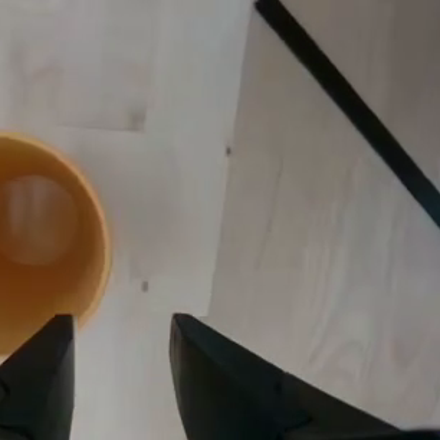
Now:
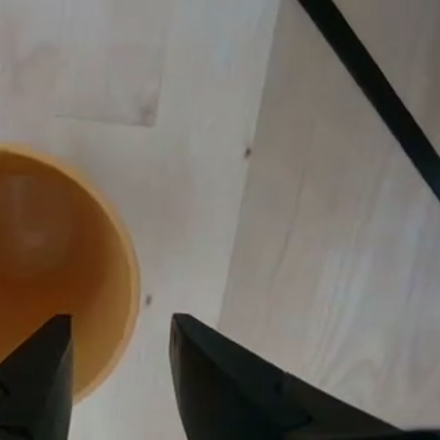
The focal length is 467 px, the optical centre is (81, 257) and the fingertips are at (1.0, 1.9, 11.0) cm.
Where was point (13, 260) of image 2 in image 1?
[24, 248]
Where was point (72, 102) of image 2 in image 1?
[73, 112]
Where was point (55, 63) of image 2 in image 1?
[58, 79]
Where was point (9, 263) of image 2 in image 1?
[20, 251]
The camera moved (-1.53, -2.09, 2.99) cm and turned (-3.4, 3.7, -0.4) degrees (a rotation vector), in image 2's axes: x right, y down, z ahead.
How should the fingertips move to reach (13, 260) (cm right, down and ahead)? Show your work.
Same point in image 1: (24, 248)
Lens distortion: small
With the camera's turn undone = (24, 248) rotated by (3.4, -3.7, 0.4) degrees = (-7, 219)
Shift in y = 219 - 260 = -41 px
Pixels from centre = 219 - 257 = -38 px
Depth = (focal length * move down - pixels from centre * move ahead) / shift = (467 * (-2.09) - (-38) * 2.99) / (-41) = (-976.03 - (-113.62)) / (-41) = -862.41 / (-41) = 21.0 cm
Right of the camera = (x - centre x) * depth / focal length = (13 - 81) * 21.0 / 467 = -3.1 cm
Down from the camera = (y - centre y) * depth / focal length = (260 - 257) * 21.0 / 467 = 0.1 cm
From the fingertips = (right, down, depth) - fingertips = (-3.1, 0.1, 21.0) - (1.0, 1.9, 11.0) = (-4.1, -1.8, 10.0) cm
Between the fingers? no
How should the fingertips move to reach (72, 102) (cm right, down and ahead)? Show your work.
Same point in image 1: (73, 112)
Lens distortion: small
With the camera's turn undone = (73, 112) rotated by (3.4, -3.7, 0.4) degrees = (43, 80)
Shift in x = 43 - 72 = -29 px
Pixels from centre = 43 - 81 = -38 px
Depth = (focal length * move right - pixels from centre * move ahead) / shift = (467 * (-1.53) - (-38) * 2.99) / (-29) = (-714.51 - (-113.62)) / (-29) = -600.89 / (-29) = 20.7 cm
Right of the camera = (x - centre x) * depth / focal length = (72 - 81) * 20.7 / 467 = -0.4 cm
Down from the camera = (y - centre y) * depth / focal length = (102 - 257) * 20.7 / 467 = -6.9 cm
From the fingertips = (right, down, depth) - fingertips = (-0.4, -6.9, 20.7) - (1.0, 1.9, 11.0) = (-1.4, -8.8, 9.7) cm
Between the fingers? no
